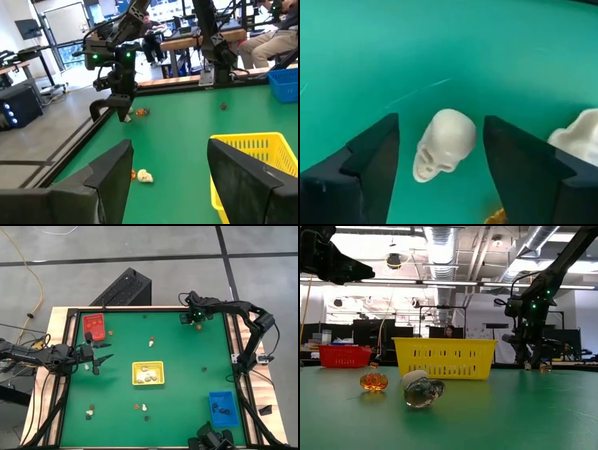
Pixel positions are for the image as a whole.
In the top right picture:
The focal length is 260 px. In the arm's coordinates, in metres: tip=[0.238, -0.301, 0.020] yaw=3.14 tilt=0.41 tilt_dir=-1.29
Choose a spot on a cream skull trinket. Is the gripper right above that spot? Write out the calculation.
Cream skull trinket: pixel (444, 145)
Going straight down, the gripper lands at: (443, 125)
Error right in the picture ≈ 0.001 m
Error up in the picture ≈ -0.008 m
Picture right, in the arm's axes = (cos(yaw), sin(yaw)) = (cos(3.14), sin(3.14)) = (-1.000, 0.002)
Picture up, in the arm's axes = (-sin(yaw), cos(yaw)) = (-0.002, -1.000)
Move = error right * picture right + error up * picture up = 0.001 * (-1.000, 0.002) + (-0.008) * (-0.002, -1.000) = (-0.001, 0.008) m
Target = tip + move = (0.238, -0.301) + (-0.001, 0.008) = (0.237, -0.293) m
Distance to move = sqrt((-0.001)^2 + 0.008^2) = 0.008 m
Lined up (within 0.02 m)? 0.008 < 0.02, so yes
